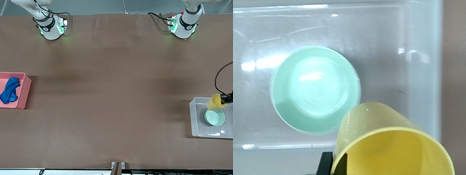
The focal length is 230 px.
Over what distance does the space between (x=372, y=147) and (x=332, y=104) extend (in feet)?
0.495

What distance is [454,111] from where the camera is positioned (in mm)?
358

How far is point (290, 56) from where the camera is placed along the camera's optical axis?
34.5 centimetres

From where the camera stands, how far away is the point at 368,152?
0.215m

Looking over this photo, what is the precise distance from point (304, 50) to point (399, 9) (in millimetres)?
153

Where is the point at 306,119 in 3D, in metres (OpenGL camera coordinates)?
(-0.067, -0.049, -0.354)

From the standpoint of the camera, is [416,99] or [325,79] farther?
[325,79]

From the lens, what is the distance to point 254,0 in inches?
12.38

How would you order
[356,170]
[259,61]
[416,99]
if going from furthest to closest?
[259,61]
[416,99]
[356,170]

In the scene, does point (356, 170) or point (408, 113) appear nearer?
point (356, 170)

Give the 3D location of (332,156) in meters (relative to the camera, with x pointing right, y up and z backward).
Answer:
(-0.011, -0.046, -0.152)

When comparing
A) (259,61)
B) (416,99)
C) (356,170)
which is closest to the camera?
(356,170)

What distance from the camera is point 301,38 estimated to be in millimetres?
344

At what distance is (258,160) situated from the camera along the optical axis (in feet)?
1.090

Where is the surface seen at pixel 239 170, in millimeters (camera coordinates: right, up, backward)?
(-148, -111, -304)

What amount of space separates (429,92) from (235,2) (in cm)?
28.7

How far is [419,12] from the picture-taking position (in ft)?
0.976

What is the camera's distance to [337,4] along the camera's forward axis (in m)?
0.337

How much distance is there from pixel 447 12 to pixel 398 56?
0.097m

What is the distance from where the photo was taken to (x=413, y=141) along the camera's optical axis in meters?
0.186

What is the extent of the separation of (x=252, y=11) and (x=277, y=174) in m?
0.235

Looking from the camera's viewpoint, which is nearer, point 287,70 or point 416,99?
point 416,99

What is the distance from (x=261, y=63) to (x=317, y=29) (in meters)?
0.099
